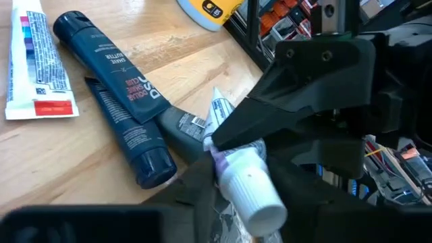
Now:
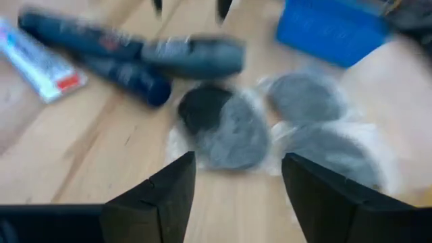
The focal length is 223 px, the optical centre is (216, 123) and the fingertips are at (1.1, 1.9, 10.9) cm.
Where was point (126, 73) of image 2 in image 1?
[135, 138]
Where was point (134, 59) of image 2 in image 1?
[152, 119]
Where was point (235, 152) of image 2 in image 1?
out of view
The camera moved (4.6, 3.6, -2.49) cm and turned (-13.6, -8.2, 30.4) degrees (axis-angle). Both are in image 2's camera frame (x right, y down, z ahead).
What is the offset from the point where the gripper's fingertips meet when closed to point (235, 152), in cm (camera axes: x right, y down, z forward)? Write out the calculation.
Same point in image 1: out of view, so can't triangulate
Estimated depth ~ 18.6 cm
Right of the camera = (x - centre x) * depth / focal length = (235 - 216) * 18.6 / 223 = 1.6 cm
Down from the camera = (y - centre y) * depth / focal length = (152 - 123) * 18.6 / 223 = 2.4 cm
Offset = (right, down, depth) - fingertips = (1.6, 2.4, 18.6) - (1.1, 1.9, 10.9) = (0.5, 0.5, 7.7) cm
Between the fingers? no
